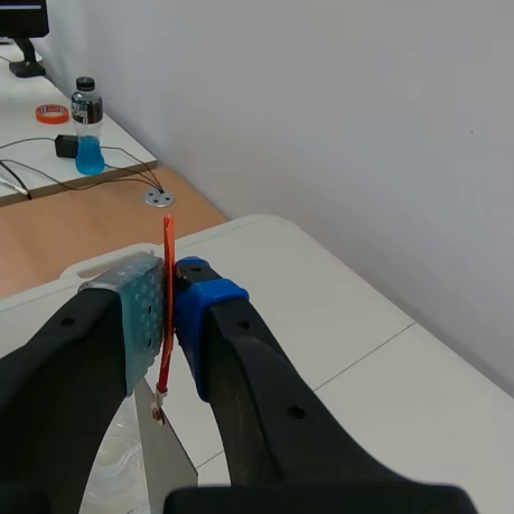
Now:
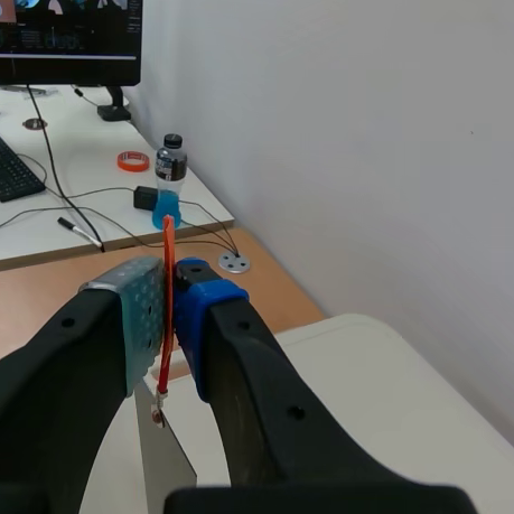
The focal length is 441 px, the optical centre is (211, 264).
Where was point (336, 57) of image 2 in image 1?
out of view
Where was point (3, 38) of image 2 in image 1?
out of view
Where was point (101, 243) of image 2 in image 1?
[27, 191]
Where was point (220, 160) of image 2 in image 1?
[137, 104]
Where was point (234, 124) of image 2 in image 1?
[145, 66]
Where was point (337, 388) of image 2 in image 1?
[242, 271]
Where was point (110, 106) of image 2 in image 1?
[22, 62]
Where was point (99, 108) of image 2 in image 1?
[10, 64]
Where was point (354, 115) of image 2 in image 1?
[248, 41]
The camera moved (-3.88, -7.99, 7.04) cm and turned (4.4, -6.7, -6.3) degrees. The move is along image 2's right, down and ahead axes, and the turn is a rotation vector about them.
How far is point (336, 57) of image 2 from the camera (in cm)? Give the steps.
Same point in image 1: out of view, so can't triangulate
Depth by eye ≈ 74.7 cm
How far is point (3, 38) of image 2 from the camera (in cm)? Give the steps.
Same point in image 1: out of view, so can't triangulate
Depth by eye ≈ 110.8 cm
